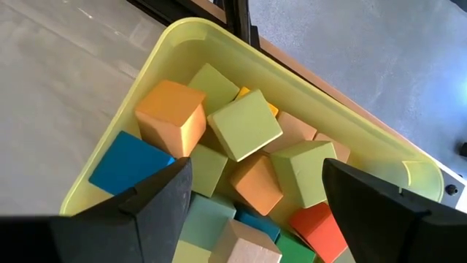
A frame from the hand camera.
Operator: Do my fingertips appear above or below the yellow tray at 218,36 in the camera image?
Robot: below
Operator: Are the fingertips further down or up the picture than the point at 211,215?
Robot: up
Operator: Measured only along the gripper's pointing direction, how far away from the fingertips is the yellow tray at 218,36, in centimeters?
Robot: 4.1
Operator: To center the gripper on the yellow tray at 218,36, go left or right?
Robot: left
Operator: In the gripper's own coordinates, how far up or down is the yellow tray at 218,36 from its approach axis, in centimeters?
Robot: up by 5.9
